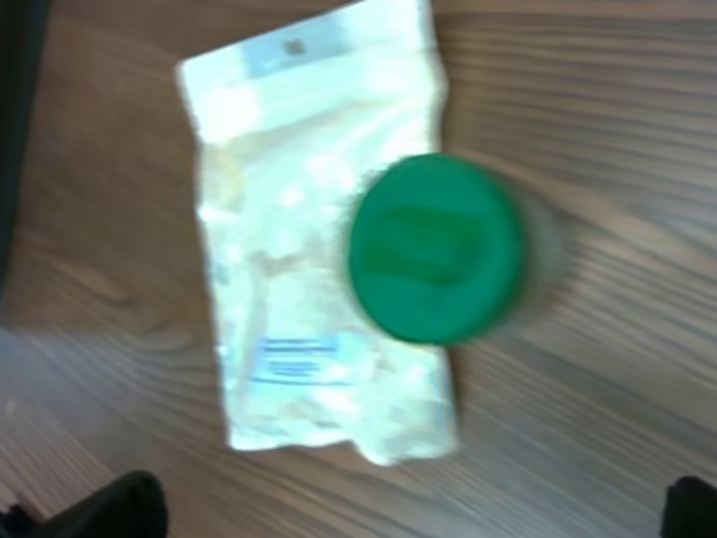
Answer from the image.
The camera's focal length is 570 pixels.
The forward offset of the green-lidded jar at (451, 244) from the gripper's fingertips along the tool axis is 10.6 cm.
